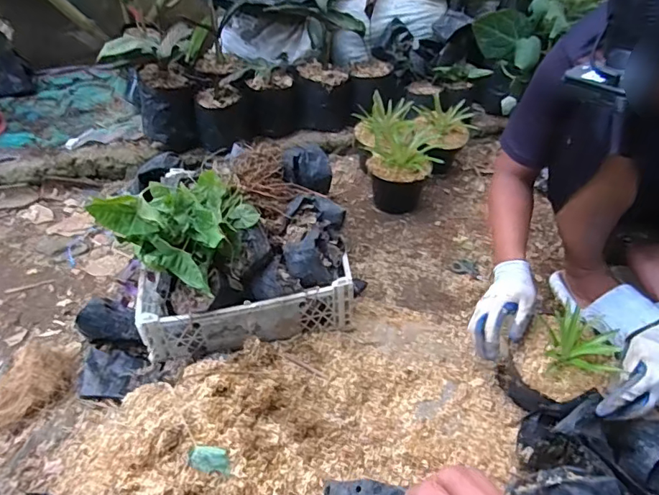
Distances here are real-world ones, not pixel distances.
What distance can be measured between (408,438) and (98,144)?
121.1 centimetres

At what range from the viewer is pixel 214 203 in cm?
85.3

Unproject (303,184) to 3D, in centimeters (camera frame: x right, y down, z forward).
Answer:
(-5.6, -13.6, 104.8)

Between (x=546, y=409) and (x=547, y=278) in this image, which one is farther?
(x=547, y=278)

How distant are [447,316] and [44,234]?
1.024 meters

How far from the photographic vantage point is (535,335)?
0.802 meters

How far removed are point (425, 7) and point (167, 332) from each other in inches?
53.32

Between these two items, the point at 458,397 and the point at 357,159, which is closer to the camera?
the point at 458,397

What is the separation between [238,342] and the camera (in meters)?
0.908

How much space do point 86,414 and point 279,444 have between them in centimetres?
36.3

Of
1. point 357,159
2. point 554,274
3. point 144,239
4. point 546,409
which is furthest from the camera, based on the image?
point 357,159

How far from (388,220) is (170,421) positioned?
0.801 m

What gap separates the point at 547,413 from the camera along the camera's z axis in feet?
2.424

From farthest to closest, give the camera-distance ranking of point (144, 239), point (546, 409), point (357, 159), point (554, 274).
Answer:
1. point (357, 159)
2. point (554, 274)
3. point (144, 239)
4. point (546, 409)

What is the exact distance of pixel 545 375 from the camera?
2.464ft

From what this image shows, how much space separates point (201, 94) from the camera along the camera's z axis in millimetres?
1400

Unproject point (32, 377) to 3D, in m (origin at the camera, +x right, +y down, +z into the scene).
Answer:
(-0.508, 0.222, 0.828)

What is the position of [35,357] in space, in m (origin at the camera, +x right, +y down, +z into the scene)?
(-0.510, 0.191, 0.840)

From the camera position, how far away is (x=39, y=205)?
1.322m

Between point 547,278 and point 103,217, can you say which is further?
point 547,278

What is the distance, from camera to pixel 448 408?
84.1 centimetres

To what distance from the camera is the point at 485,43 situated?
155.3 cm

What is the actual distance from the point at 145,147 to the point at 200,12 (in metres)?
0.462
